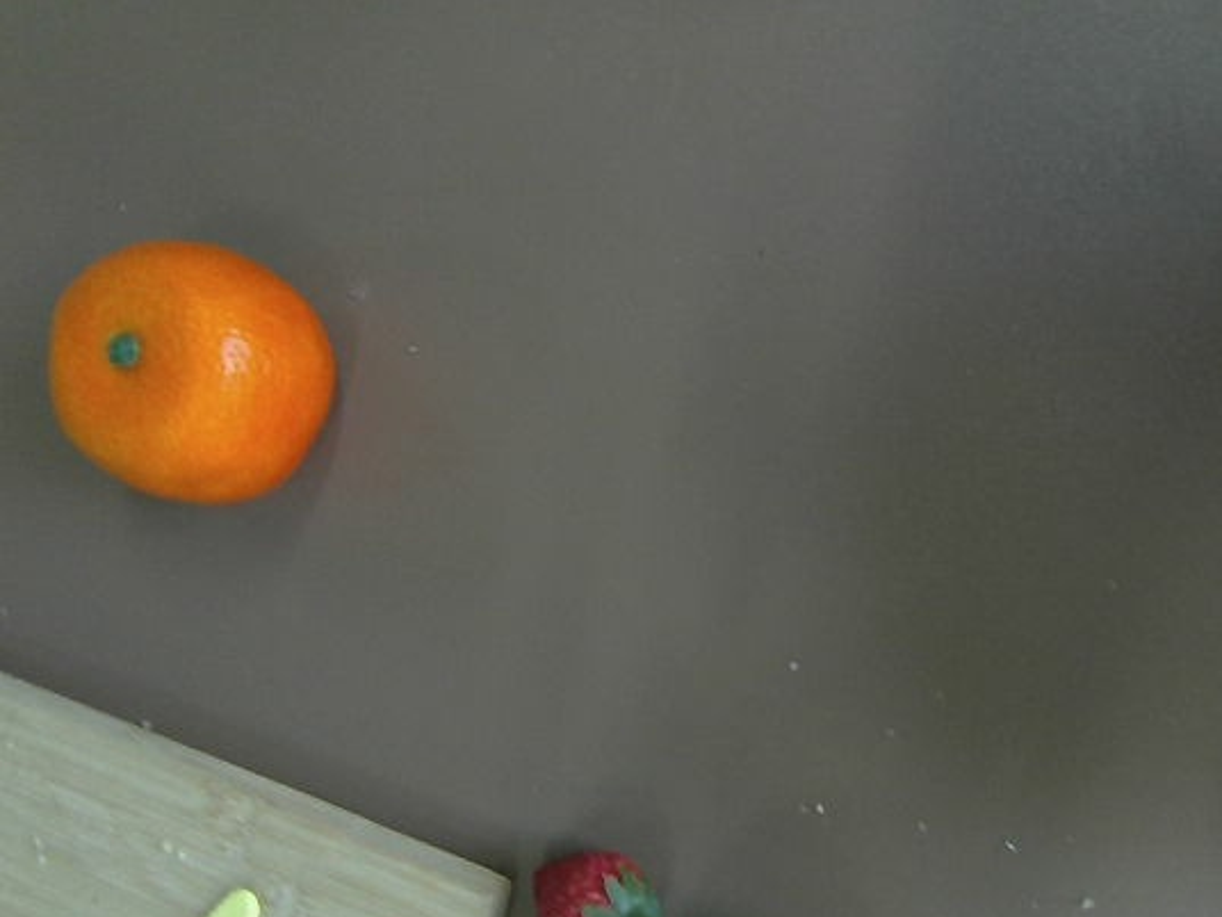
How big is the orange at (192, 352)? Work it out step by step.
Real size ≈ 7.1 cm
Endpoints: (192, 242), (192, 502)
Size in pixels = 502 - 242 = 260 px
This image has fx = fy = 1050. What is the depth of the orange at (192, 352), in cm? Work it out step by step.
Distance = focal length · real size / size in pixels = 1050 · 7.1 / 260 = 28.7 cm
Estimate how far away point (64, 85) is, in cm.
34.8
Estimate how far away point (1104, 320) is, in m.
0.275
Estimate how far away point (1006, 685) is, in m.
0.282
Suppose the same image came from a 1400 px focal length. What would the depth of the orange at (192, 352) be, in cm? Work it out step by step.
Distance = focal length · real size / size in pixels = 1400 · 7.1 / 260 = 38.2 cm
